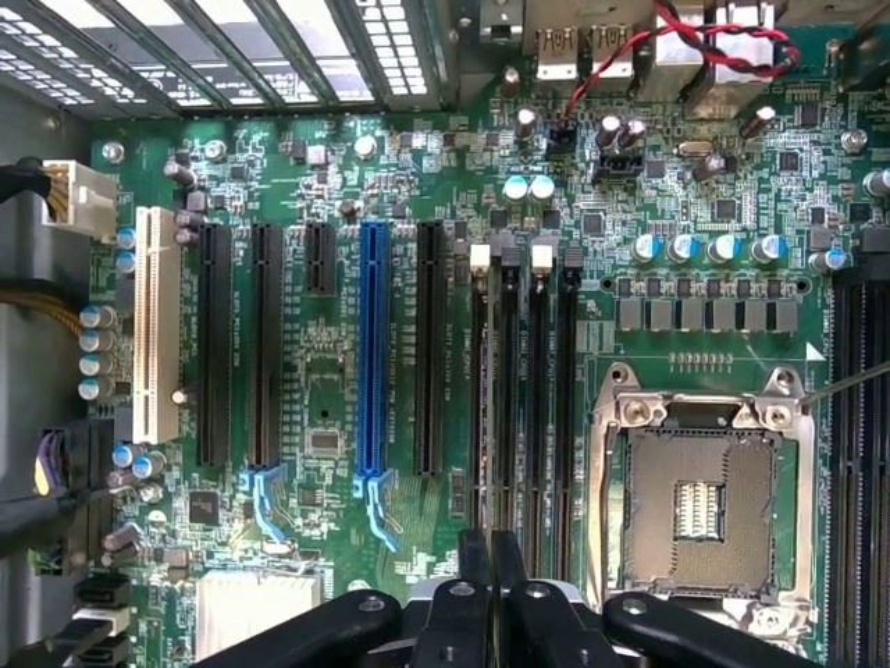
> What would you say the width of the empty CPU socket at (696, 501) is? (Unit: cm)
roughly 4.7 cm
